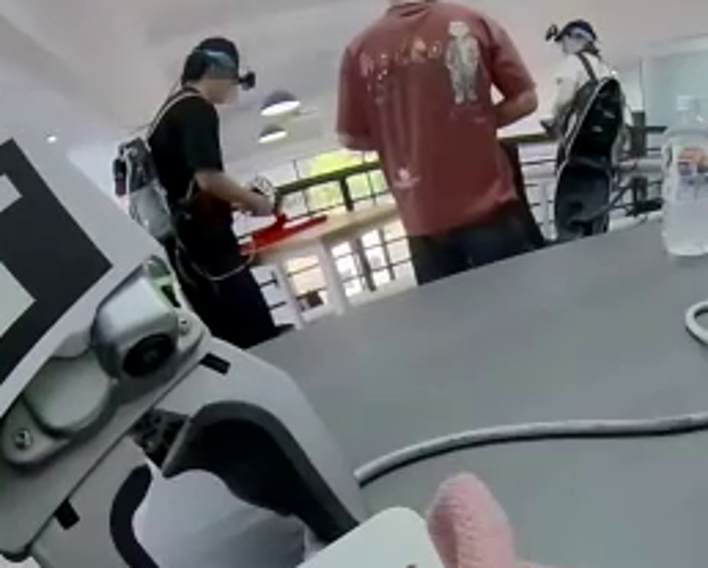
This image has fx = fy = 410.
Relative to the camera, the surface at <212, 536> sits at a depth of 218 mm.
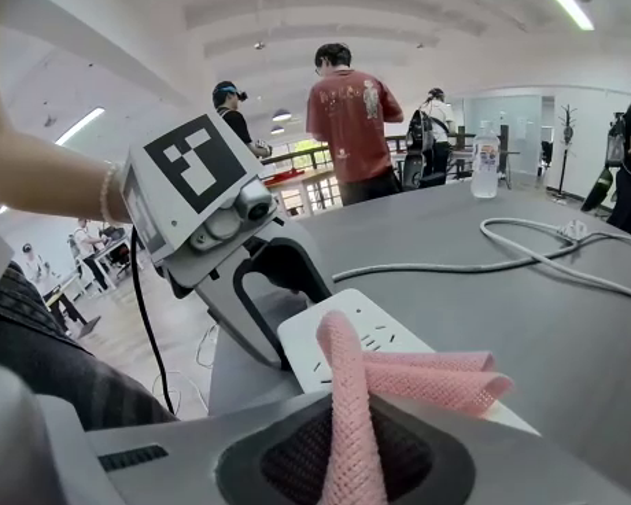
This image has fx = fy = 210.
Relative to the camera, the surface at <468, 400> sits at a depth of 77 mm.
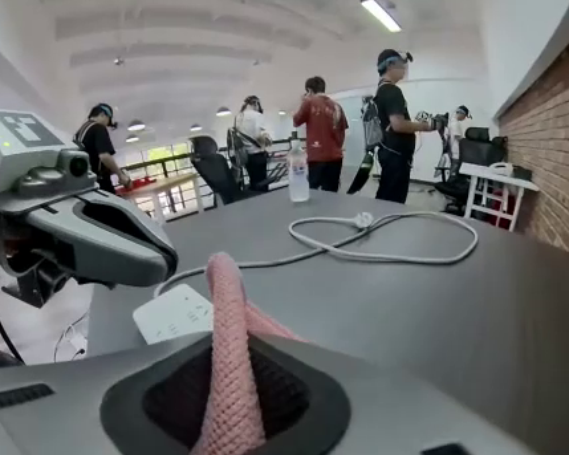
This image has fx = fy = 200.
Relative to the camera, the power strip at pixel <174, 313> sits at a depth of 195 mm.
